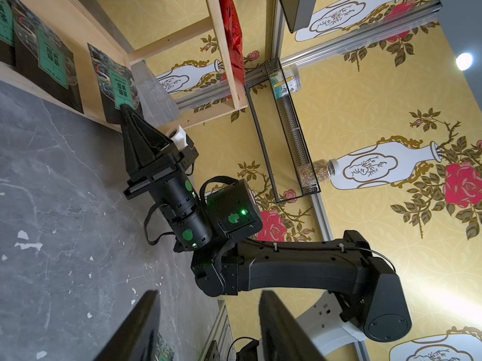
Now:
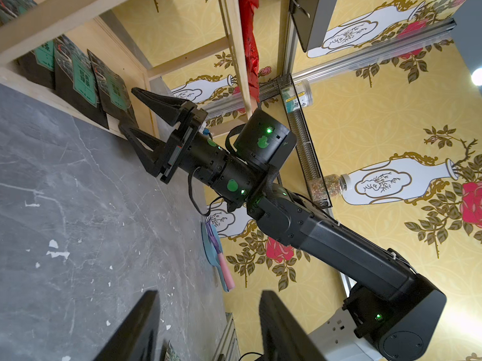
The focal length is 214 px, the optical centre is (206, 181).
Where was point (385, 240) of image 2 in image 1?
[372, 223]
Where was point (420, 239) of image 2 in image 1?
[405, 220]
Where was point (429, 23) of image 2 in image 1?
[416, 5]
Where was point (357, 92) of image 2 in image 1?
[345, 76]
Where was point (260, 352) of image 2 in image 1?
[253, 338]
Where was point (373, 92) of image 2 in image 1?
[361, 76]
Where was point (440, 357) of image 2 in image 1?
[422, 331]
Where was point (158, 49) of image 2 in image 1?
[140, 31]
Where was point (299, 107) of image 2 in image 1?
[287, 92]
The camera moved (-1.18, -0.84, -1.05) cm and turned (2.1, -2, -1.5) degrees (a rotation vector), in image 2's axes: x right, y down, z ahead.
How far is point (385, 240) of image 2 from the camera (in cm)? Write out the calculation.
Same point in image 1: (372, 223)
Lens distortion: small
With the camera's turn undone = (372, 223) rotated by (-2.1, 2, 1.5) degrees = (384, 237)
Parallax in y = 237 − 240 = -3 px, too small to triangulate
Estimated depth ≈ 68.5 cm
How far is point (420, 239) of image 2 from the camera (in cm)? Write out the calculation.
Same point in image 1: (405, 220)
Lens distortion: small
With the camera's turn undone = (405, 220) rotated by (-2.1, 2, 1.5) degrees = (420, 235)
Parallax in y = 235 − 239 = -4 px, too small to triangulate
Estimated depth ≈ 66.3 cm
